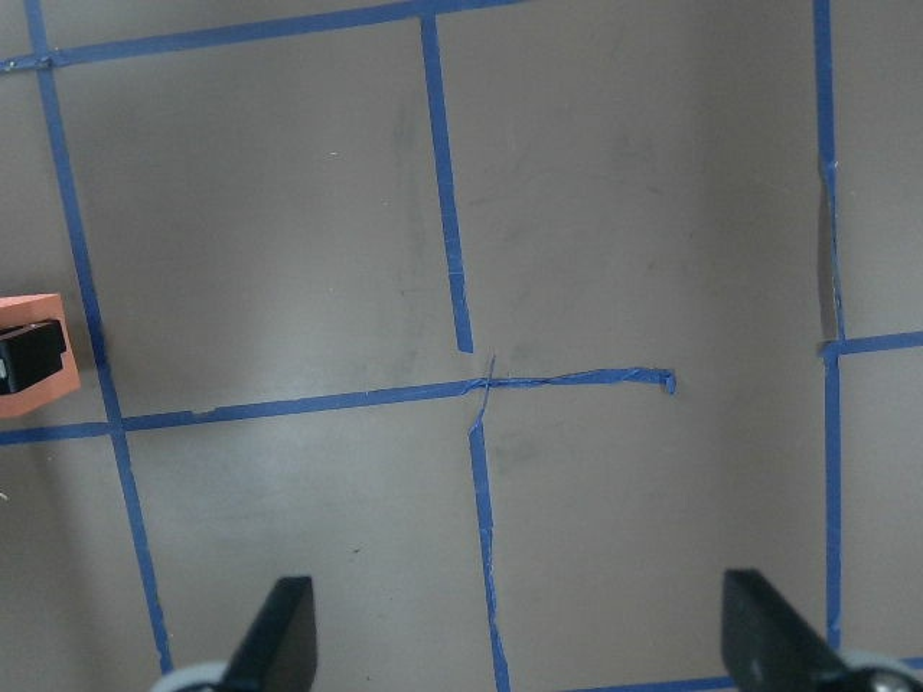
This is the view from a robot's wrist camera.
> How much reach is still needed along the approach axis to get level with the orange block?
24.1 cm or so.
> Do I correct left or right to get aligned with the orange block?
left
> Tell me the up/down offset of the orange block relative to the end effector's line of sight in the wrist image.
The orange block is 5.6 cm up.
